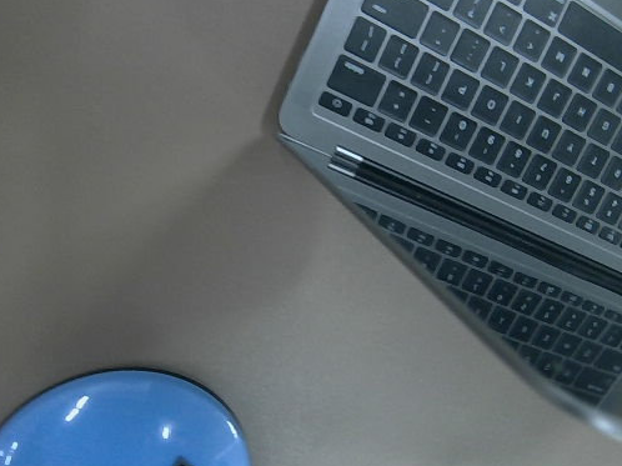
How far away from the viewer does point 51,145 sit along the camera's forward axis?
254mm

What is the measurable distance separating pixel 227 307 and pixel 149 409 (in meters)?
0.065

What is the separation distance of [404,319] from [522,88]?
14.1 cm

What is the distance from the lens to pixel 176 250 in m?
0.286

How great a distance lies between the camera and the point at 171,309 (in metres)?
0.294

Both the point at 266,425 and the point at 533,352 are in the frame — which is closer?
the point at 266,425

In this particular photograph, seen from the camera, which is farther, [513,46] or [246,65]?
[513,46]

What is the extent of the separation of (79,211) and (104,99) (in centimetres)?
5.4

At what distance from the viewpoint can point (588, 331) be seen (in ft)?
1.242

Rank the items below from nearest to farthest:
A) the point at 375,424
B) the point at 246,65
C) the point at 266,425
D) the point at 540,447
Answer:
the point at 246,65 < the point at 266,425 < the point at 375,424 < the point at 540,447

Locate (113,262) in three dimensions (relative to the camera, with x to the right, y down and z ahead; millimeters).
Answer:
(-96, 15, 278)

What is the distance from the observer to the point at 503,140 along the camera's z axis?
0.312 metres

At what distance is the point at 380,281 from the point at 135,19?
0.602ft

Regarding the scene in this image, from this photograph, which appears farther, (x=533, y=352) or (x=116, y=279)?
(x=533, y=352)

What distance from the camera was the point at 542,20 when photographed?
0.298m

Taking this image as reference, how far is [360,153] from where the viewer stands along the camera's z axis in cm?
29.1

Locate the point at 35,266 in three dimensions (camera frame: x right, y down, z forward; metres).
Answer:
(-0.130, 0.016, 0.268)

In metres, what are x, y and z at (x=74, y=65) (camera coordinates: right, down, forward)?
(-0.103, -0.073, 0.247)

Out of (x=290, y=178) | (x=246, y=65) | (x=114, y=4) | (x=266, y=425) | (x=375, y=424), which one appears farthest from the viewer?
(x=375, y=424)

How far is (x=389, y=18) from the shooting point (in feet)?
0.900

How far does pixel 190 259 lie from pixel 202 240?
0.038ft

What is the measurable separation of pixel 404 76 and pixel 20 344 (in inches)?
8.95

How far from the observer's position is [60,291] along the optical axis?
275 millimetres
